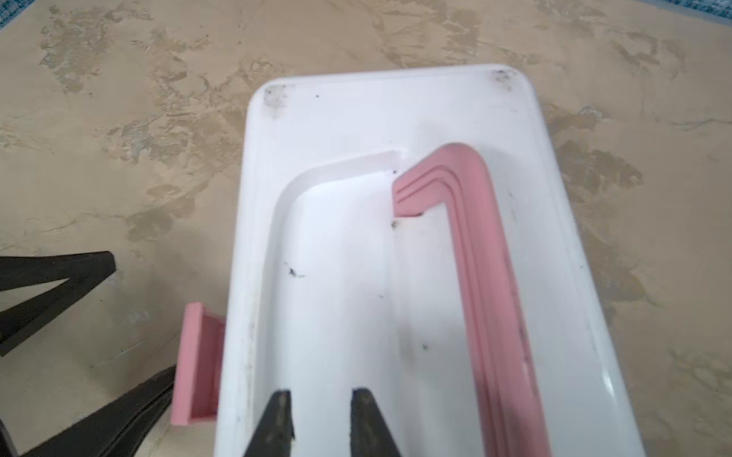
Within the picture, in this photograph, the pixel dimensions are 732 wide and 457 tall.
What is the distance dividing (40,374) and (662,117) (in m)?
0.51

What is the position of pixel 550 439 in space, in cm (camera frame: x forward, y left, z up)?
(13.4, -5.7, -6.1)

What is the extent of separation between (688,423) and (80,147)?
481 mm

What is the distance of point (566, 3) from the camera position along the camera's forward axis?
0.38m

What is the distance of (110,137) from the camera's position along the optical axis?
0.32 m

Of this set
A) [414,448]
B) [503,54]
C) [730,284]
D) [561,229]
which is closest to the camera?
[414,448]

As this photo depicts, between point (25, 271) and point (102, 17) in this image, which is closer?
point (25, 271)

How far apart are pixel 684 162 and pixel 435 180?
0.918 ft

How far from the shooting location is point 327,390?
0.14 m

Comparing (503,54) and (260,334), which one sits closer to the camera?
(260,334)

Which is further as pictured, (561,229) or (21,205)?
(21,205)

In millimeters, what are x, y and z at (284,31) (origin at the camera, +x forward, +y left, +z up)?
(372, 84, 189)

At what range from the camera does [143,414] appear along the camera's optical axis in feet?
0.58

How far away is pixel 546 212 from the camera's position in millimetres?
161

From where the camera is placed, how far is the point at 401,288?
0.15m

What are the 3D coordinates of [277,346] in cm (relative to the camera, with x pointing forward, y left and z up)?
(14.8, 3.5, -4.2)

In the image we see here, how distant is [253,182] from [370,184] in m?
0.05

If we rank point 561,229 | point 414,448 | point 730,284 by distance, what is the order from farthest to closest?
1. point 730,284
2. point 561,229
3. point 414,448

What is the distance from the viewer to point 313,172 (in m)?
0.17

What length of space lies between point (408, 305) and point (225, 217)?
0.659 ft

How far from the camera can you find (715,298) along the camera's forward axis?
0.928 feet

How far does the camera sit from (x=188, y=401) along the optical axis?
17.0cm

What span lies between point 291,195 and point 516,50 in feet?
0.96
